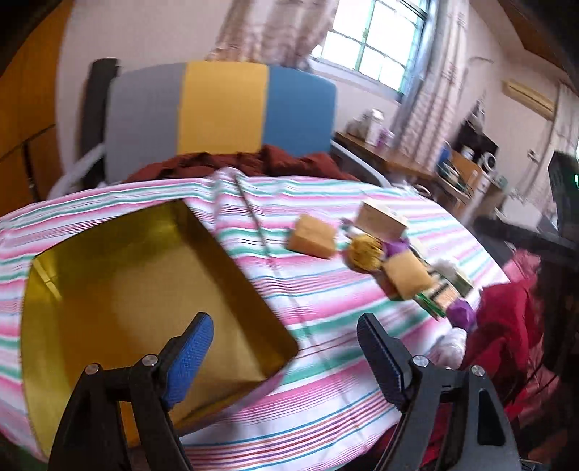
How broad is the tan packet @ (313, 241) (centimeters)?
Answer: 7.2cm
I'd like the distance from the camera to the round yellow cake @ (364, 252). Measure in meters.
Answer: 0.319m
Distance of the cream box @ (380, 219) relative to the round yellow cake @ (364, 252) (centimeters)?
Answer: 9.6cm
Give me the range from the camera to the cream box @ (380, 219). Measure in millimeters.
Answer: 373mm
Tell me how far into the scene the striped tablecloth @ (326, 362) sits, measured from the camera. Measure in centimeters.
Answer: 20.7cm
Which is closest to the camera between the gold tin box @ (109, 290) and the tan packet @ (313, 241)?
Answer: the gold tin box
